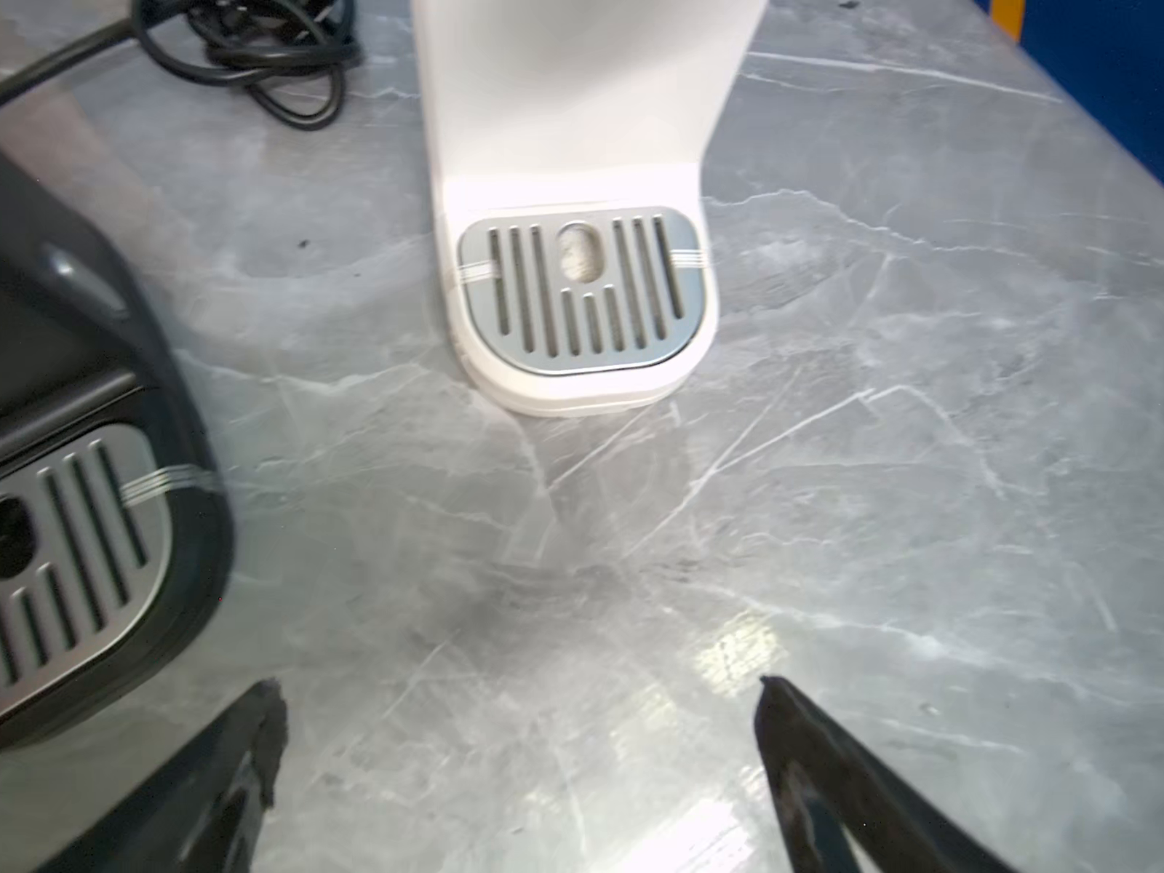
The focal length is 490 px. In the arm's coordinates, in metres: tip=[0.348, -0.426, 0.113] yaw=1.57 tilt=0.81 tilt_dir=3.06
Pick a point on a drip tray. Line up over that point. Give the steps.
Drip tray: at (583, 292)
Spot straight below the gripper: (503, 660)
Error right in the image ≈ 0.031 m
Error up in the image ≈ 0.133 m
Image right, in the arm's axes = (cos(yaw), sin(yaw)) = (cos(1.57), sin(1.57)) = (0.001, 1.000)
Image up, in the arm's axes = (-sin(yaw), cos(yaw)) = (-1.000, 0.001)
Move = error right * image right + error up * image up = 0.031 * (0.001, 1.000) + 0.133 * (-1.000, 0.001) = (-0.133, 0.031) m
New position = tip + move = (0.348, -0.426) + (-0.133, 0.031) = (0.215, -0.395) m
Distance to move = sqrt((-0.133)^2 + 0.031^2) = 0.137 m
Already lined up (within 0.02 m)? 0.137 >= 0.02, so no
